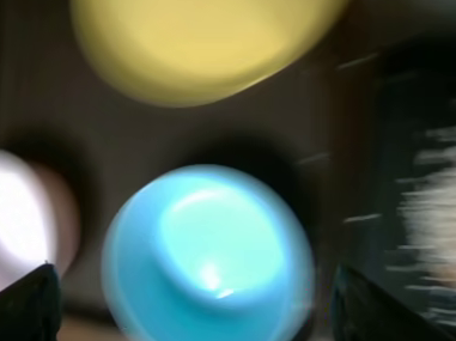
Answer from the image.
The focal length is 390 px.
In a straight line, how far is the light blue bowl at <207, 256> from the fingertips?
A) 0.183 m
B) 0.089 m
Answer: A
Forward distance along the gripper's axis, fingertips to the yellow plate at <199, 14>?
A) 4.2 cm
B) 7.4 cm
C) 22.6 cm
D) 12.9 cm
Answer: C
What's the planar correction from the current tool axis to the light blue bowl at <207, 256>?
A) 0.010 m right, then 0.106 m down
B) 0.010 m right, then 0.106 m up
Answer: A
